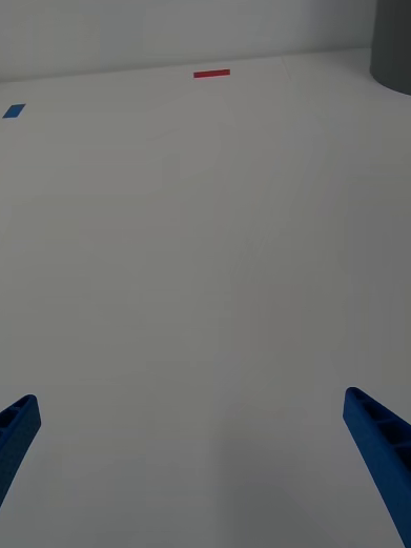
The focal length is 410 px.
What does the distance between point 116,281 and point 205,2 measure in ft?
1.370

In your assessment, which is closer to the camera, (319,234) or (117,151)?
(319,234)

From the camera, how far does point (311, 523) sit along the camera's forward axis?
0.552 feet

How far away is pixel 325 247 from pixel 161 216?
12.9cm

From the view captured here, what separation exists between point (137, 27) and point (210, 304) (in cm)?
44.2

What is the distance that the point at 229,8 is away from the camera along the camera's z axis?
0.522 metres

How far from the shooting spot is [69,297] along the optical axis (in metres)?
0.274

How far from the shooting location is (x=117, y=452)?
7.75 inches

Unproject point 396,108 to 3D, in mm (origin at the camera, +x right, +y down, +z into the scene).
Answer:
(194, -168, 427)

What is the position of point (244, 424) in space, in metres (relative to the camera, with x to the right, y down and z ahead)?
(0.019, 0.074, 0.202)

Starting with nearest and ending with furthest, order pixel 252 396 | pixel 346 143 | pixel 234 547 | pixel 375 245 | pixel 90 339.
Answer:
pixel 234 547 < pixel 252 396 < pixel 90 339 < pixel 375 245 < pixel 346 143

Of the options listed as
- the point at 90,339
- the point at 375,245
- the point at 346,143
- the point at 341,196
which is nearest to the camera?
the point at 90,339

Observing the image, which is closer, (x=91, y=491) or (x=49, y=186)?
(x=91, y=491)

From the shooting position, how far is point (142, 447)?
198mm

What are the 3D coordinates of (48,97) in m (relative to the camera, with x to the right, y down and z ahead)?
(-0.200, -0.225, 0.524)

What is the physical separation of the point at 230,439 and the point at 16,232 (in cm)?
24.0

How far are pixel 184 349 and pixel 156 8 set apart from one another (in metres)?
0.471

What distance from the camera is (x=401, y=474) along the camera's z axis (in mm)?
93

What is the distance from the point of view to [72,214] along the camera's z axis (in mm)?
342

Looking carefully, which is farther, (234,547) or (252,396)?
(252,396)

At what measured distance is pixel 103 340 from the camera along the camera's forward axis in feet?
0.808

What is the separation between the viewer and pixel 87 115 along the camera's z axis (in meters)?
0.477

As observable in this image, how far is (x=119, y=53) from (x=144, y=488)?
1.790 ft
